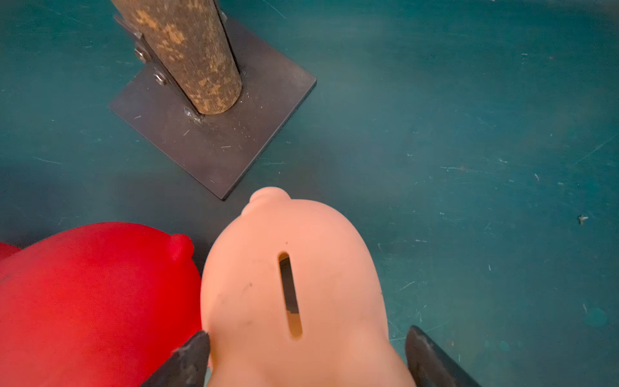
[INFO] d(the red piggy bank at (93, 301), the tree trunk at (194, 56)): 14.1 cm
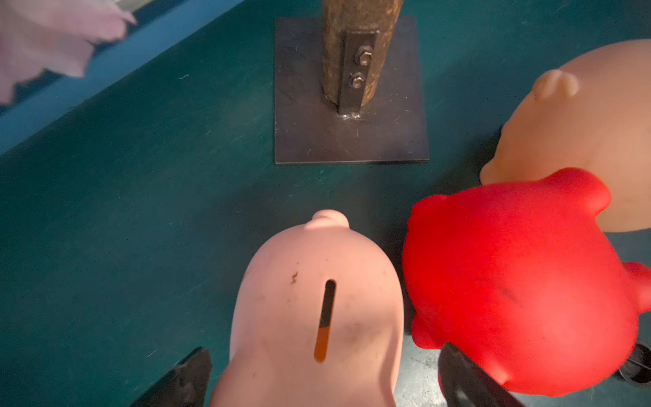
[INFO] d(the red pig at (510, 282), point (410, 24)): 23.9 cm
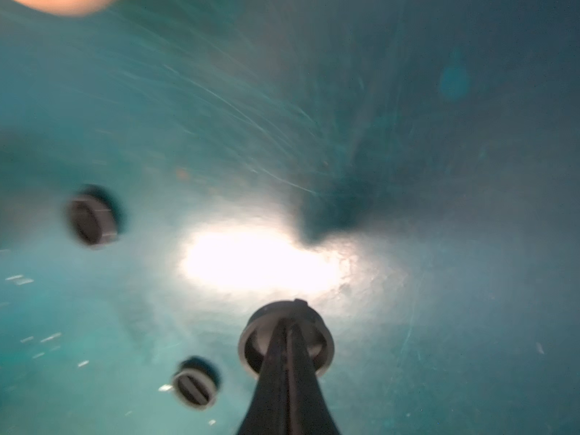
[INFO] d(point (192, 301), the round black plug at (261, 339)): 8.6 cm
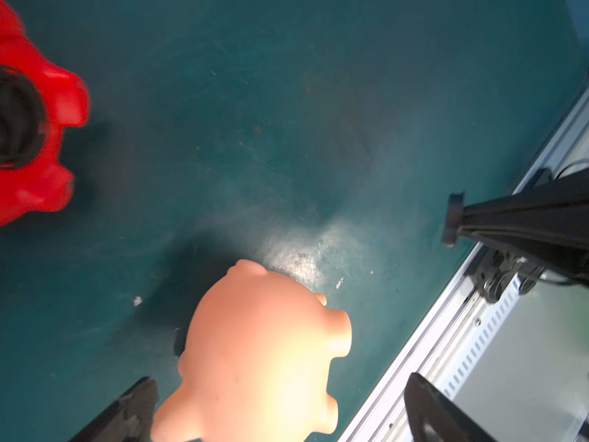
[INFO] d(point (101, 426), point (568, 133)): 59.4 cm
